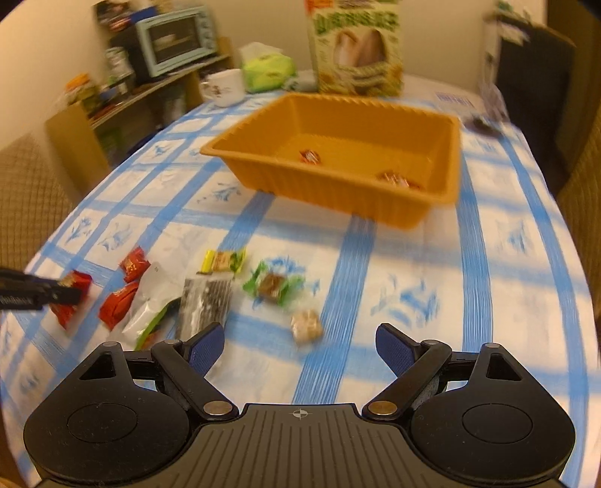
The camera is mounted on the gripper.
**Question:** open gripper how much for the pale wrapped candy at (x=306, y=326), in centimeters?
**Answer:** 2.3

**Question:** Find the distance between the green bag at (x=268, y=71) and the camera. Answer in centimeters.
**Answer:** 60.6

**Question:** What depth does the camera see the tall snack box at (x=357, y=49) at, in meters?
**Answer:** 0.444

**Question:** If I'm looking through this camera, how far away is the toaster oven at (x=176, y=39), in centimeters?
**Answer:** 92.0

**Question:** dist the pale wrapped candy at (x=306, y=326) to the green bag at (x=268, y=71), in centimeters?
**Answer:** 67.7

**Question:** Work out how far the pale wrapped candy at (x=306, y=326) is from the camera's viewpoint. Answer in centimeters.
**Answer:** 20.3

